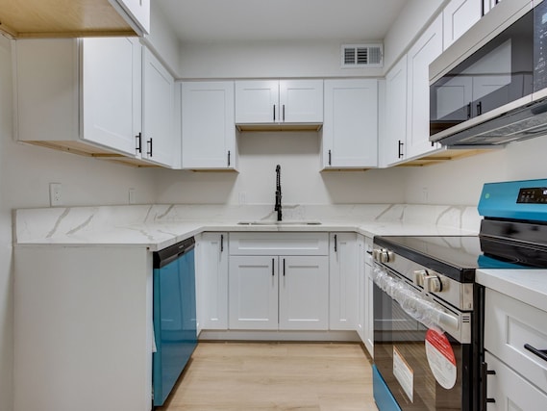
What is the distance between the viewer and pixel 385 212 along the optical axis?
2906mm

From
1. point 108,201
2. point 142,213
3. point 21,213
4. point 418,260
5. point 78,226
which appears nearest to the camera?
point 418,260

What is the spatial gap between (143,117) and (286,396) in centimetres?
188

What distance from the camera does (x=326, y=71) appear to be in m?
2.59

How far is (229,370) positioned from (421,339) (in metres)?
1.35

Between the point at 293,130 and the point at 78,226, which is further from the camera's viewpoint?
the point at 293,130

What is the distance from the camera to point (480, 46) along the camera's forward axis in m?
1.17

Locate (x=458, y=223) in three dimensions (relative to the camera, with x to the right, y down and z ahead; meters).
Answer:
(1.18, 0.12, 2.01)

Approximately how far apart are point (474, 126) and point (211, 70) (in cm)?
205

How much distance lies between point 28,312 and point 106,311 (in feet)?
1.13

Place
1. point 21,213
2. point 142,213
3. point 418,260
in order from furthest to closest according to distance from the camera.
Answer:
point 142,213
point 21,213
point 418,260

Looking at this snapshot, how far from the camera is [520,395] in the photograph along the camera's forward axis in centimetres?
71

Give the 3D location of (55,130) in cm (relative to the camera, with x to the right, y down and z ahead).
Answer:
(-95, -33, 134)

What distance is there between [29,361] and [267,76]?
2391 mm

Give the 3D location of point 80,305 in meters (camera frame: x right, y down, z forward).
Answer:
(-0.88, 0.45, 1.40)

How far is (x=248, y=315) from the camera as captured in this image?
2371 mm

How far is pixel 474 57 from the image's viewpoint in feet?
4.00

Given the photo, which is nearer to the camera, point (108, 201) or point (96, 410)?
point (96, 410)

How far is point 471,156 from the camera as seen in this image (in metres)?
1.94

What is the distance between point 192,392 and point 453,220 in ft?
6.31

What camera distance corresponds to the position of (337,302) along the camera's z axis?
2.37 m

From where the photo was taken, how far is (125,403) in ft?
4.62

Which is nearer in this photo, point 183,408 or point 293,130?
point 183,408
